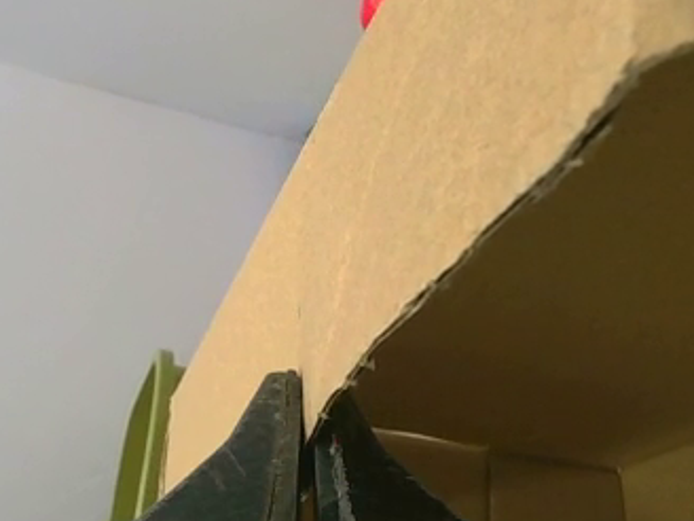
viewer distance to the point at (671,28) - 2.6 inches
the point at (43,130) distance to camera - 32.7 inches
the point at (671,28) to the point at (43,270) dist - 31.1 inches
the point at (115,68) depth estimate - 32.5 inches
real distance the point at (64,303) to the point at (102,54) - 9.6 inches
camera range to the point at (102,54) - 31.7 inches
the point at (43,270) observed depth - 31.0 inches
